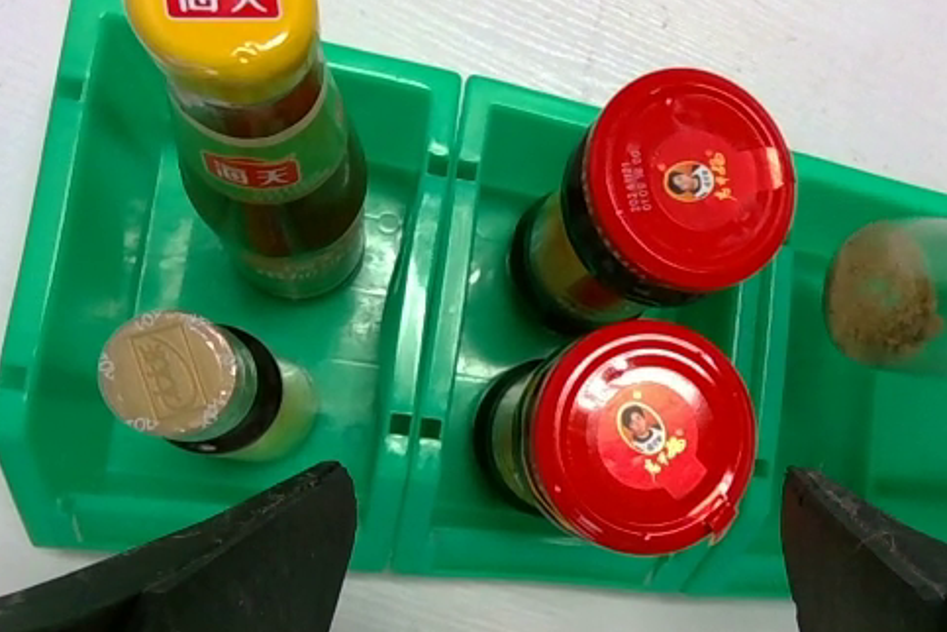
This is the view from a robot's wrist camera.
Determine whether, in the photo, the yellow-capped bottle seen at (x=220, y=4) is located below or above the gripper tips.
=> above
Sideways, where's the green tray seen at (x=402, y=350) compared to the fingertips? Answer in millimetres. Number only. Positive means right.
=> -58
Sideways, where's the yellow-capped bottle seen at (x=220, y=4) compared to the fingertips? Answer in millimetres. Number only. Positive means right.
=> -62
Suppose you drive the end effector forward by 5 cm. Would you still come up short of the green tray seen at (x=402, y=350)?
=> yep
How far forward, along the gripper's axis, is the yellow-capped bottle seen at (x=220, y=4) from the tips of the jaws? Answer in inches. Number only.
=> 2.3
